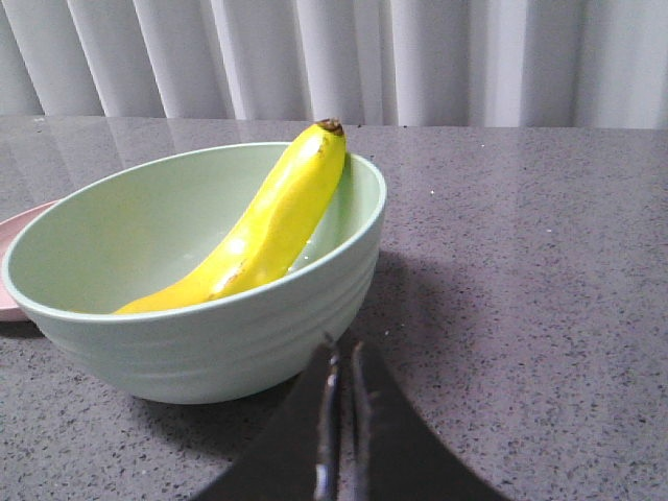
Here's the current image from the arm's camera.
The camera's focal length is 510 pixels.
Depth to the spot at 642,115, please.
[A] 321 millimeters
[B] 557 millimeters
[C] 967 millimeters

B

What distance is the spot at 33,37 from the camera at?
[A] 870 millimeters
[B] 494 millimeters

A

Can you see whether the spot at 132,248 or the spot at 484,28 is farther from the camera?
[A] the spot at 484,28
[B] the spot at 132,248

A

does the spot at 171,81 sit closer to the lens than the spot at 546,483 does
[A] No
[B] Yes

A

So how far away from us is the spot at 238,61 in this picture?
[A] 407 millimeters
[B] 2524 millimeters
[C] 1374 millimeters
[D] 748 millimeters

D

Could you work out the distance between the spot at 132,248 and the spot at 238,61?
[A] 126 millimeters
[B] 198 millimeters
[C] 489 millimeters
[D] 311 millimeters

C

